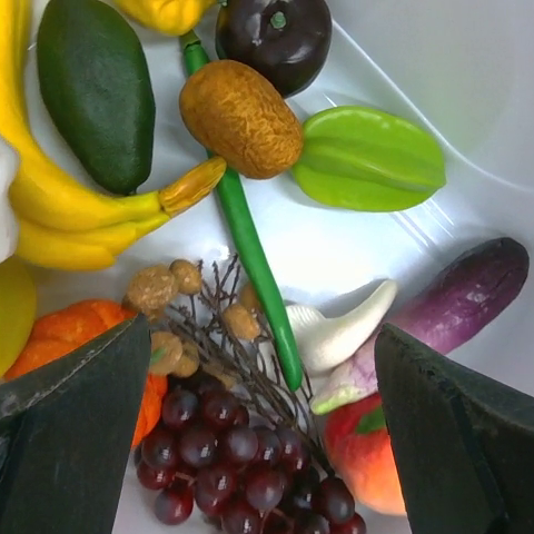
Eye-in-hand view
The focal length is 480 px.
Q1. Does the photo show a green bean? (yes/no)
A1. Yes.

